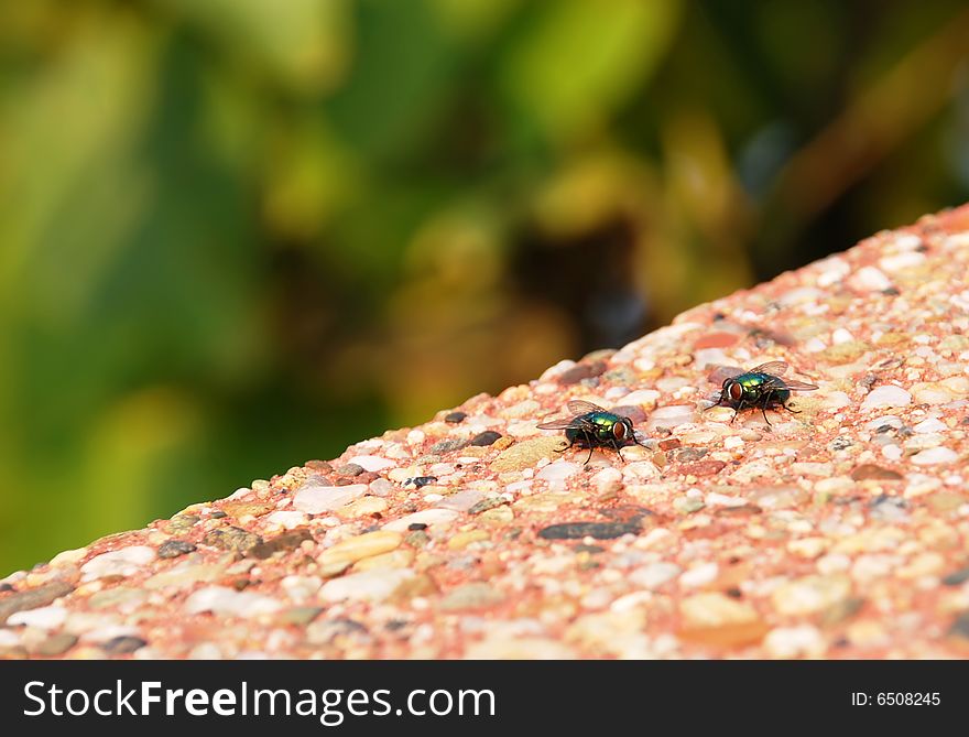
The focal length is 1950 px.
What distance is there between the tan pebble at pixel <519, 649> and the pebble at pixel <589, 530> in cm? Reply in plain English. Around 2.0 cm, point to point.
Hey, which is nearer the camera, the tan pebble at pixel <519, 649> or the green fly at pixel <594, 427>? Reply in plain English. the tan pebble
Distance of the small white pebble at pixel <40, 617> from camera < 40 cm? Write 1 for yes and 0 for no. 1
